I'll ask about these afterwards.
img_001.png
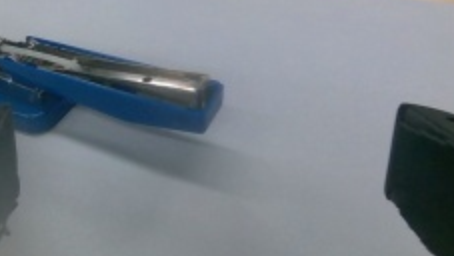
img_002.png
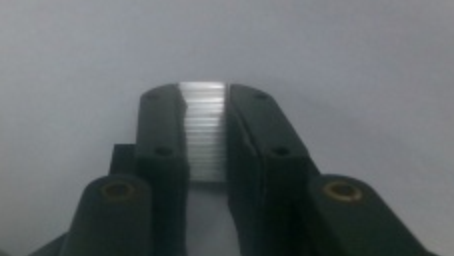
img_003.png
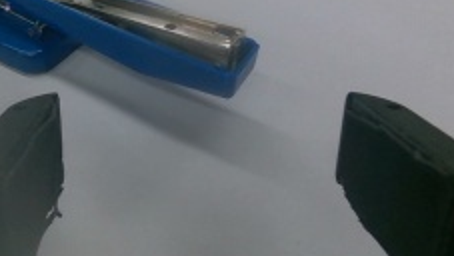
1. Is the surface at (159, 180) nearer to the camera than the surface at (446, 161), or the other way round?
surface at (446, 161)
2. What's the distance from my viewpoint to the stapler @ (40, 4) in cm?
16.7
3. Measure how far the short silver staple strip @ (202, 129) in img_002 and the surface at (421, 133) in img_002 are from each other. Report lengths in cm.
5.9
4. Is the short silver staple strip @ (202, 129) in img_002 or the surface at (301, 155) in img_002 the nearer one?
surface at (301, 155) in img_002
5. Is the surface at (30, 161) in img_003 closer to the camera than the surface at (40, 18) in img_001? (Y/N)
Y
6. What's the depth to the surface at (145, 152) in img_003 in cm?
16.3
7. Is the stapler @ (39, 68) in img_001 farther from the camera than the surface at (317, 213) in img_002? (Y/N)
Y
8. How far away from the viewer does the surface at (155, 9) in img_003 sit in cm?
16.3
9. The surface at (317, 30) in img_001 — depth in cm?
29.1
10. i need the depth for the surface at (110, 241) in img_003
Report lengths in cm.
13.8
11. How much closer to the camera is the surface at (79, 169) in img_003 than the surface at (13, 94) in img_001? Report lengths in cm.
5.8
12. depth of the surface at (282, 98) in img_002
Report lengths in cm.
11.7
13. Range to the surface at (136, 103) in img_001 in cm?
18.5
